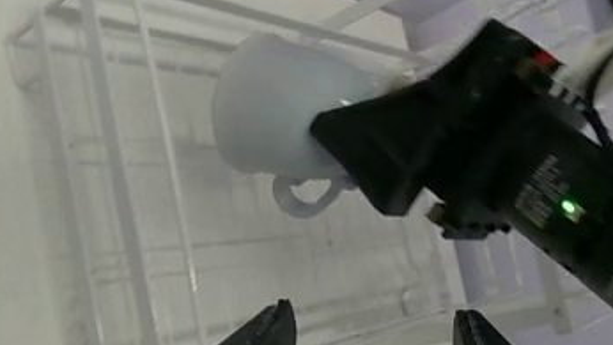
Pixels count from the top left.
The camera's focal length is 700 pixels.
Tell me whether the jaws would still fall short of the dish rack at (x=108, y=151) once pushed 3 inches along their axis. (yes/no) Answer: Yes
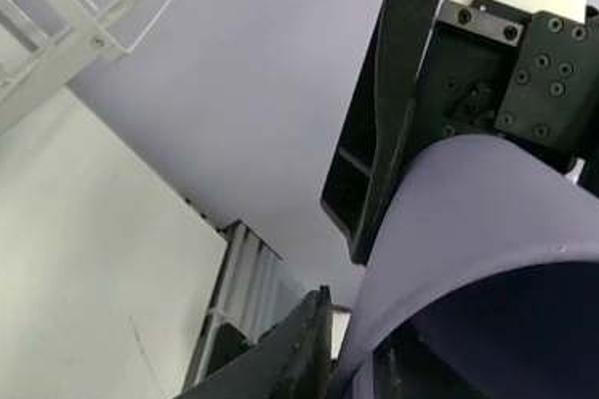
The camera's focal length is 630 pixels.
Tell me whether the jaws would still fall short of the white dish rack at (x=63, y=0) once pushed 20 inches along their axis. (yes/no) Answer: No
